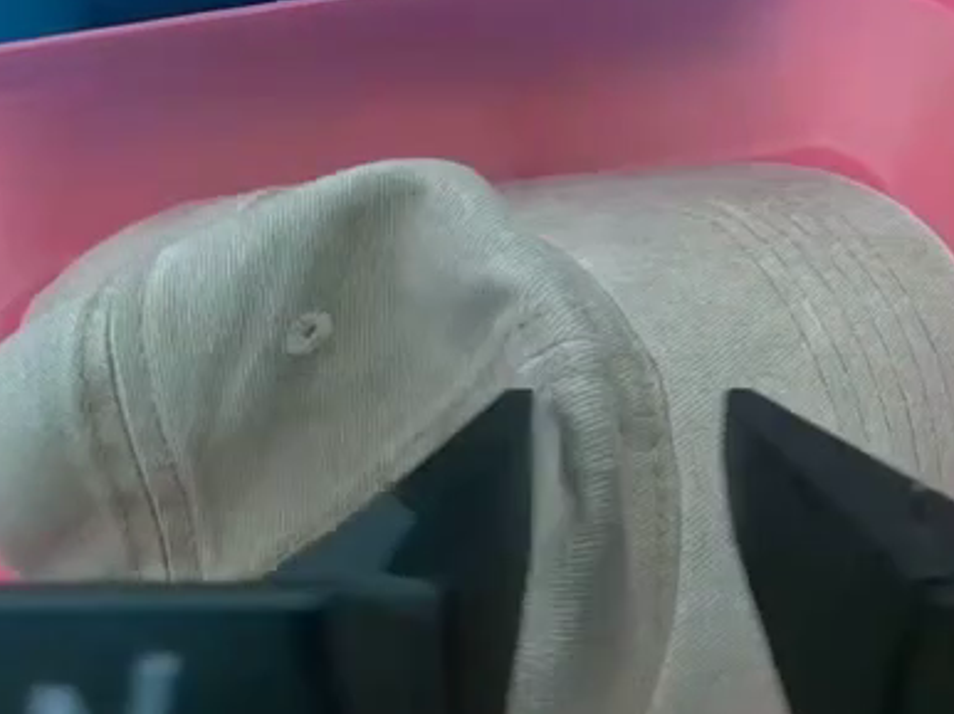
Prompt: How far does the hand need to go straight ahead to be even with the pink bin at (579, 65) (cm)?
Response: 9.4 cm forward.

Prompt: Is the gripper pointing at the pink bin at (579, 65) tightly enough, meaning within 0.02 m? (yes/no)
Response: no

